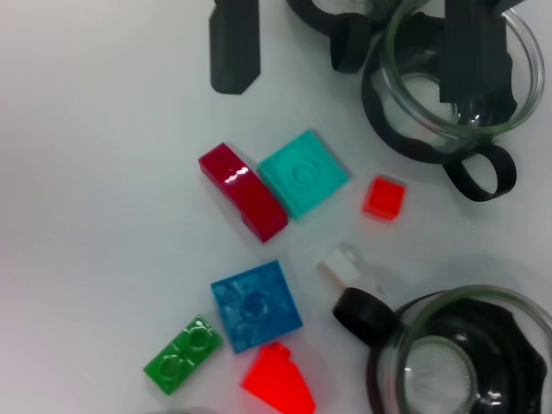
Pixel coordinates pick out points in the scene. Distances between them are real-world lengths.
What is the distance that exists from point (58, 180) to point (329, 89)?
139mm

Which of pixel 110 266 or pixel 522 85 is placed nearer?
pixel 110 266

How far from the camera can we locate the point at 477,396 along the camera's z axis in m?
0.24

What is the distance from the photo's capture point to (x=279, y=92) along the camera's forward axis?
0.27 m

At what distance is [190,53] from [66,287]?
0.13 metres

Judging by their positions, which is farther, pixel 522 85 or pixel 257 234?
pixel 522 85

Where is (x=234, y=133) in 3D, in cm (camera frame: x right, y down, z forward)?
(-2.3, -3.8, 25.7)

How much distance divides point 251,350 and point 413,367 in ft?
0.24

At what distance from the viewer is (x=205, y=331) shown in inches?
8.73

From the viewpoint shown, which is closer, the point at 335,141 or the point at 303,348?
the point at 303,348

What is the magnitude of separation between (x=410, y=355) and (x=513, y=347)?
0.04 m

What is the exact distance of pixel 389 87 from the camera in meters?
0.23

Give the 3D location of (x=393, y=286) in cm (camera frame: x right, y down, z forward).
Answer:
(5.3, 3.6, 24.6)

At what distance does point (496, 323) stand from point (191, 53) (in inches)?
7.57

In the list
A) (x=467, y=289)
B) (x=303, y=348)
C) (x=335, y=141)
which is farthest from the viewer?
(x=335, y=141)

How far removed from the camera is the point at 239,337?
0.22m

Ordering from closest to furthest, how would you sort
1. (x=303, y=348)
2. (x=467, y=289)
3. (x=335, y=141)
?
(x=467, y=289), (x=303, y=348), (x=335, y=141)

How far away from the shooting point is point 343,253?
0.25 meters

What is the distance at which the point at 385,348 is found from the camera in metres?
0.21

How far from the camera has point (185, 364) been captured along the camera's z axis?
0.711 ft

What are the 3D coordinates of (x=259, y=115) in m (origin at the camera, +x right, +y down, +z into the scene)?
(-0.011, -0.047, 0.261)

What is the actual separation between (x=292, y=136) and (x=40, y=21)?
0.14 m

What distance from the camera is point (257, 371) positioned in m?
0.22
